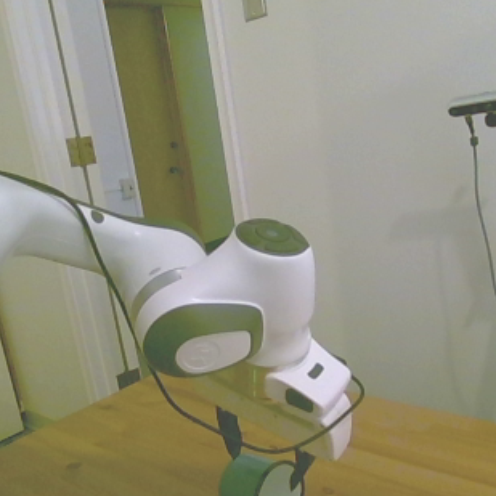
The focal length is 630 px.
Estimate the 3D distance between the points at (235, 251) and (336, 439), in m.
0.231
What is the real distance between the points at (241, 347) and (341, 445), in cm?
17.8
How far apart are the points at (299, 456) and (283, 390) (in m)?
0.123
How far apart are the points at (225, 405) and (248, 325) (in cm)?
20.5
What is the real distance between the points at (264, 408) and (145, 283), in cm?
20.9
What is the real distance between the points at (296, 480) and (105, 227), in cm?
37.2
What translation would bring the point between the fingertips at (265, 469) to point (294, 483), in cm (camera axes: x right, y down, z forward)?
3.5, 0.6, -3.8
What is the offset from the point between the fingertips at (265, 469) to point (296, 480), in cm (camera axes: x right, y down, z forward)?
3.7, 0.1, -4.3
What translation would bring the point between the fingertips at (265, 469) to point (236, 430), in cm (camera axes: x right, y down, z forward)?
-3.5, -5.2, -1.8
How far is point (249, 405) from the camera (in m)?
0.711
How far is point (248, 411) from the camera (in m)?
0.719
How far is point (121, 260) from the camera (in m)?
0.621
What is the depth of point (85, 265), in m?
0.610
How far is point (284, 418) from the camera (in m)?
0.688
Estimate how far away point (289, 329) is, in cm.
60.4
